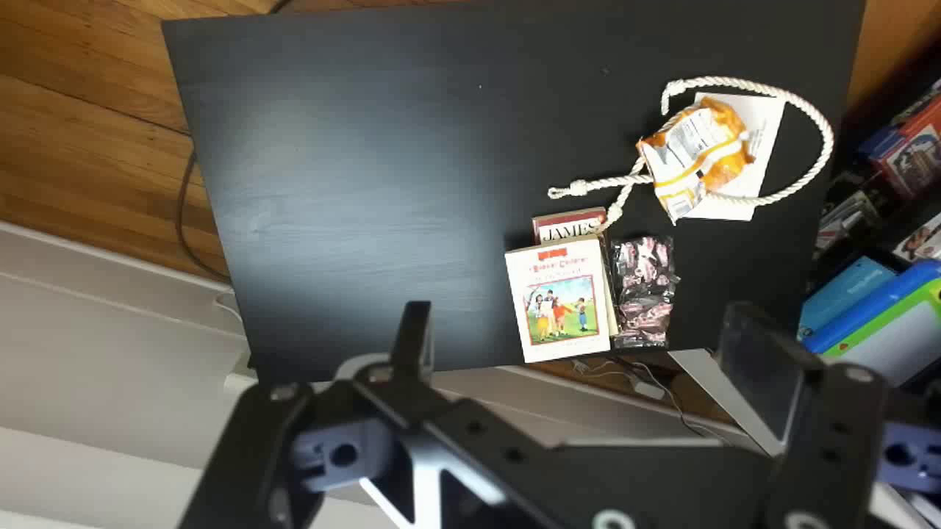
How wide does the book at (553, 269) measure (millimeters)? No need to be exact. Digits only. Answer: 136
